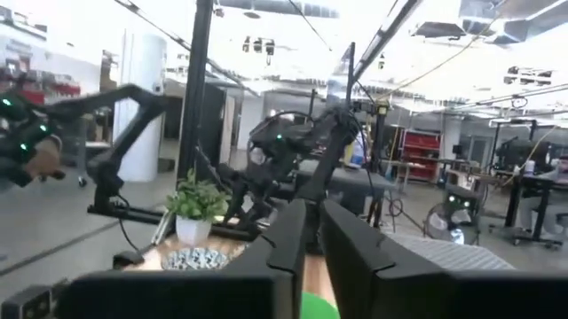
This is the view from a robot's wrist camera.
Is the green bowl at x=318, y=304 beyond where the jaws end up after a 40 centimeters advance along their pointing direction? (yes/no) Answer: no
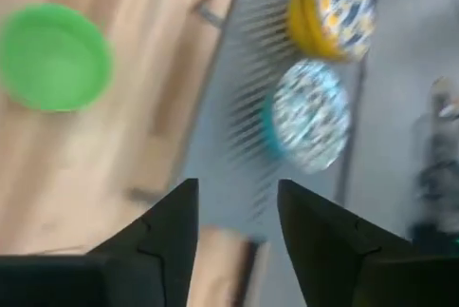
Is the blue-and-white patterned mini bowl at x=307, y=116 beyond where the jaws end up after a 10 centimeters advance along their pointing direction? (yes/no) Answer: yes
